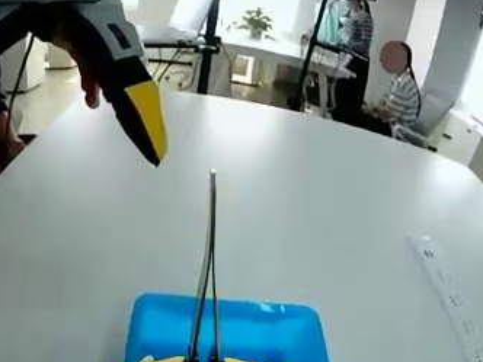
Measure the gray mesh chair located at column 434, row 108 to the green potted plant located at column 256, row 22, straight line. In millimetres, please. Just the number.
1864
